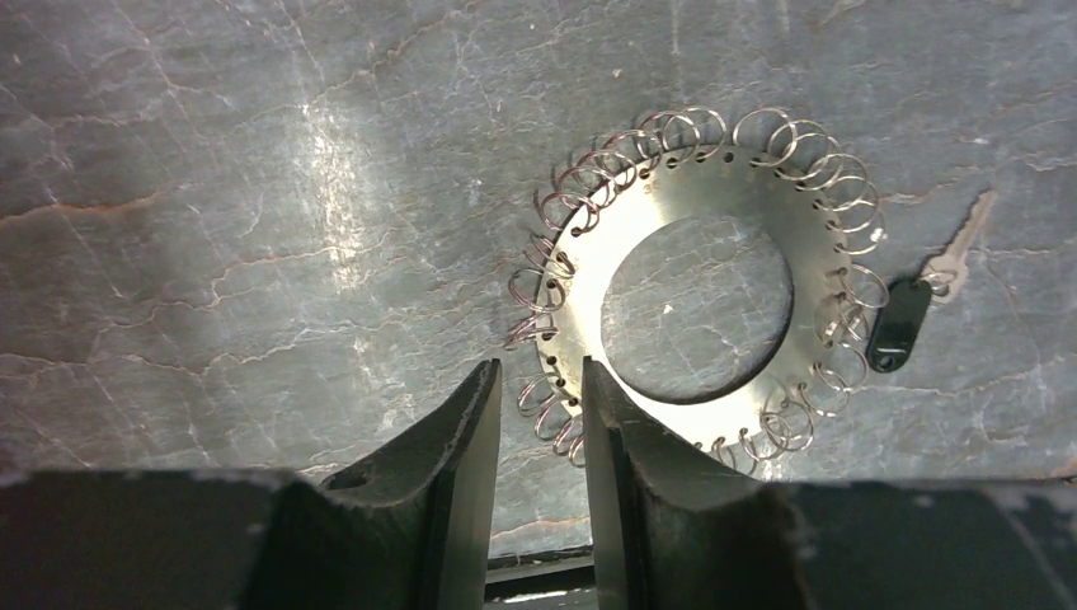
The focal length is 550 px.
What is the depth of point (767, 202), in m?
0.222
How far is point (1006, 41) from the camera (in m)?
0.216
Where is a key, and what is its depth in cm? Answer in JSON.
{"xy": [944, 270], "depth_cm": 24.6}
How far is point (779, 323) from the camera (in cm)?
24.6
